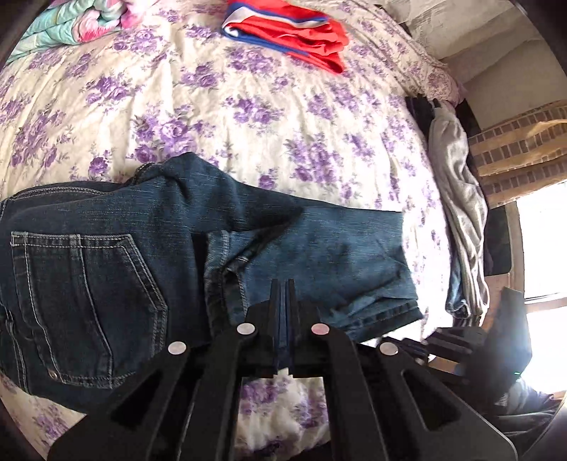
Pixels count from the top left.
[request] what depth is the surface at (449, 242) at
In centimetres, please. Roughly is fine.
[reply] roughly 42 cm
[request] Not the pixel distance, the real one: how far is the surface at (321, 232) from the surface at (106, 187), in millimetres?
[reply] roughly 180 mm
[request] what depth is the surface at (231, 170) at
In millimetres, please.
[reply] roughly 190 mm
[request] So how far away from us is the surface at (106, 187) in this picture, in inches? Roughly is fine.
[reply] roughly 5 in
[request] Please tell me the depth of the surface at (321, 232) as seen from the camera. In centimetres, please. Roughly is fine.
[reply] roughly 19 cm
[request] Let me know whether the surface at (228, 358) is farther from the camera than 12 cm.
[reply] no
